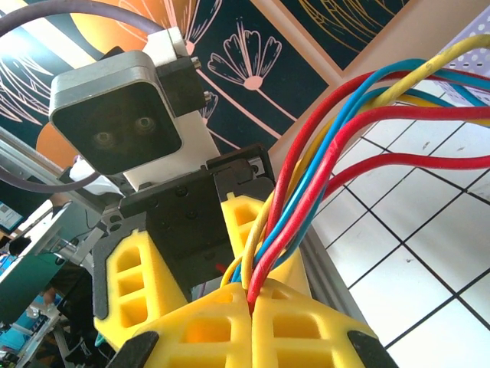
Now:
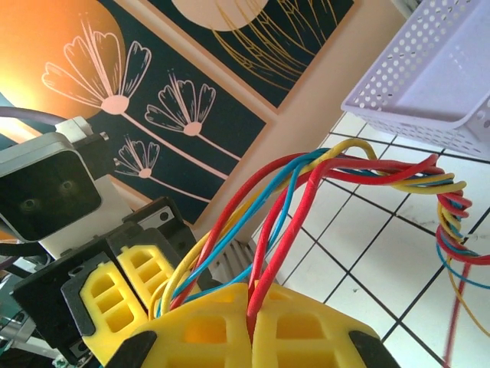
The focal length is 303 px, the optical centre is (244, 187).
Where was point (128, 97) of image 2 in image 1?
[193, 43]
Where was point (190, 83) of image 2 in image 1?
[257, 34]
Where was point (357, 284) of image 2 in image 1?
[412, 254]
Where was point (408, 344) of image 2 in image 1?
[464, 319]
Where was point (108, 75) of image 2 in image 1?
[177, 18]
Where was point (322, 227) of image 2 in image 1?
[378, 196]
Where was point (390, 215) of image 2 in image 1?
[460, 191]
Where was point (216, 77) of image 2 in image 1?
[284, 30]
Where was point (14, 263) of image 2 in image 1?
[84, 187]
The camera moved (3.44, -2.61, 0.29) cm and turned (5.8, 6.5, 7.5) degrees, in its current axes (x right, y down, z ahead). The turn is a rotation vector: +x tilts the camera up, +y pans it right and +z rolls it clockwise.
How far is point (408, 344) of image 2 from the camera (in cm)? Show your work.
In image 1: (464, 319)
Lens distortion: small
Corrected for the turn = (464, 319) rotated by (-5.8, -6.5, -7.5) degrees = (440, 318)
Parallax in x = 440 - 408 = 32 px
Pixels from centre = 440 - 244 = 196 px
Depth = (focal length * move right - pixels from centre * move ahead) / parallax = (303 * 3.44 - 196 * 0.29) / 32 = (1042.32 - 56.84) / 32 = 985.48 / 32 = 30.8 cm
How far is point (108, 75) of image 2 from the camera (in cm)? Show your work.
In image 1: (177, 18)
Lens distortion: small
Corrected for the turn = (177, 18) rotated by (-5.8, -6.5, -7.5) degrees = (125, 63)
Parallax in x = 125 - 108 = 17 px
Pixels from centre = 125 - 244 = -119 px
Depth = (focal length * move right - pixels from centre * move ahead) / parallax = (303 * 3.44 - (-119) * 0.29) / 17 = (1042.32 - (-34.51)) / 17 = 1076.83 / 17 = 63.3 cm
